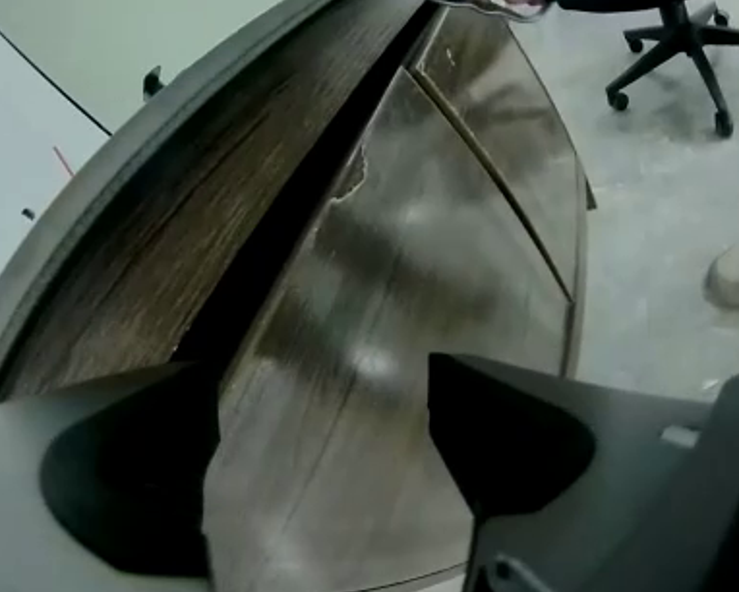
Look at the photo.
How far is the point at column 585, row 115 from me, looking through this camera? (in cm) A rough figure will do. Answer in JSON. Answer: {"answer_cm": 85}
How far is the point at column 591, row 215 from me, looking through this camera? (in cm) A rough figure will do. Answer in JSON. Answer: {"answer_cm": 74}
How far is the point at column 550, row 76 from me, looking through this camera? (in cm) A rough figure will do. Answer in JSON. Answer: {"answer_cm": 104}
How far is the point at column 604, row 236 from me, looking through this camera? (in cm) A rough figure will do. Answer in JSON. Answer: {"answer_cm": 70}
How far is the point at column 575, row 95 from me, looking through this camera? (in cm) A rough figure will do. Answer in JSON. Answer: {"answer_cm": 90}
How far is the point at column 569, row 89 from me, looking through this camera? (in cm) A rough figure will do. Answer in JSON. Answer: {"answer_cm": 93}
